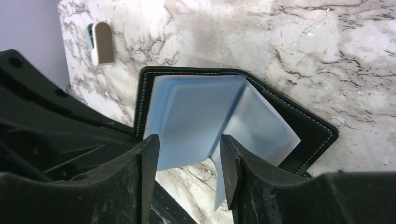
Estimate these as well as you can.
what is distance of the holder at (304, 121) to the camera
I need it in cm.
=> About 13.9 cm.
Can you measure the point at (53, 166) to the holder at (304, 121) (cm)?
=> About 18.8 cm.
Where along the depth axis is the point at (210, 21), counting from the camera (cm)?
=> About 17.6 cm.
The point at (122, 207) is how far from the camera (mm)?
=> About 75 mm.
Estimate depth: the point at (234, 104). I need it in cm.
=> About 16.9 cm.
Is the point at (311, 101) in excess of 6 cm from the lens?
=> Yes.
